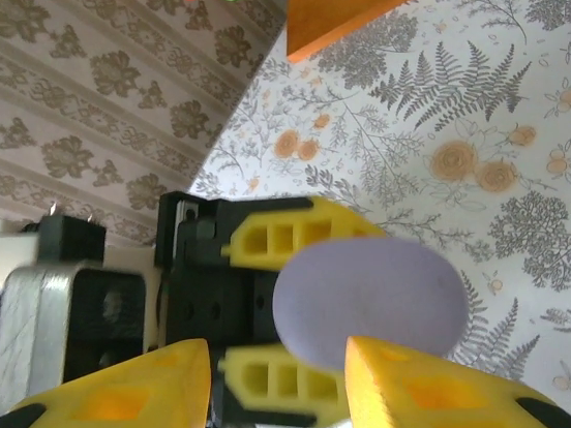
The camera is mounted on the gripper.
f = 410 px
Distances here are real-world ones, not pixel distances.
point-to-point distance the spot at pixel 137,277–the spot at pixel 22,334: 37 millimeters
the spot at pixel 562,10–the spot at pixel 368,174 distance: 218 millimeters
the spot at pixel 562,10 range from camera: 351 millimeters
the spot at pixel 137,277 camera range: 134 millimeters
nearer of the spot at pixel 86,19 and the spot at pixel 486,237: The spot at pixel 486,237
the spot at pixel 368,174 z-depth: 424 millimeters
